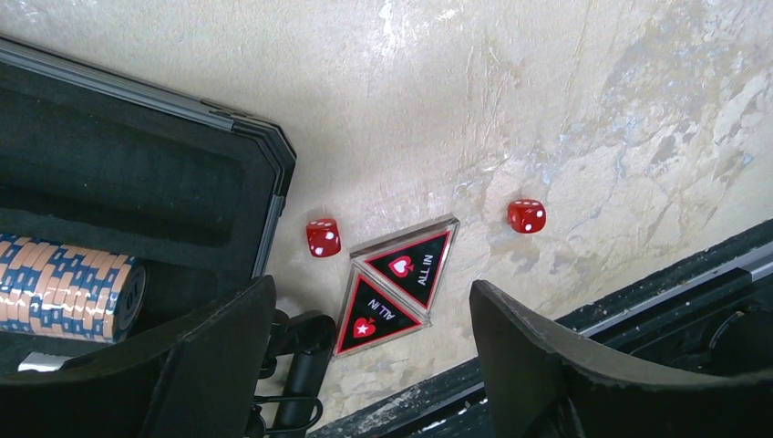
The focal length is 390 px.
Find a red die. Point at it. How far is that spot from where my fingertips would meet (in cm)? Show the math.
Where the fingertips would meet: pixel (372, 286), depth ≈ 14.8 cm
Red die: pixel (527, 216), depth ≈ 24.4 cm
Forward = object depth - fingertip depth = 24.4 - 14.8 = 9.6 cm
Right of the fingertips ≈ 9.2 cm
Down from the fingertips ≈ -2.7 cm
Total distance = √(forward² + right² + down²) = √(9.6² + 9.2² + (-2.7)²) = 13.6 cm
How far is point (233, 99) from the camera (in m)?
0.202
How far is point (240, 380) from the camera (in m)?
0.112
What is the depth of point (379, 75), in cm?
21.4
